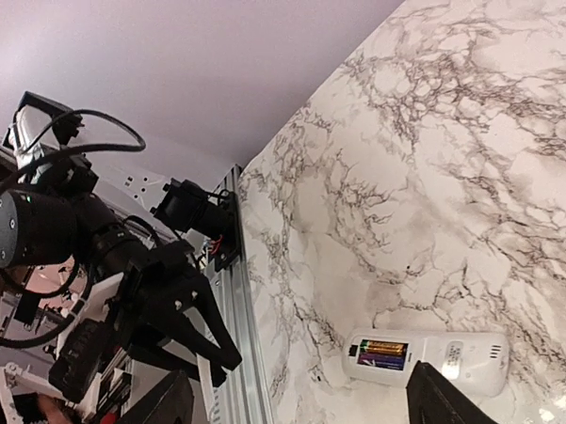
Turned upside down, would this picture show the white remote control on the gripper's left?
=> yes
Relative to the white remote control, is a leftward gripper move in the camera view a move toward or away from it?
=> away from
